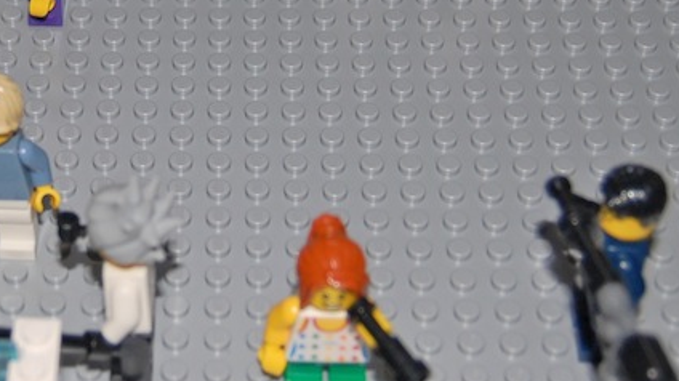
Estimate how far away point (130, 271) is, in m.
0.31
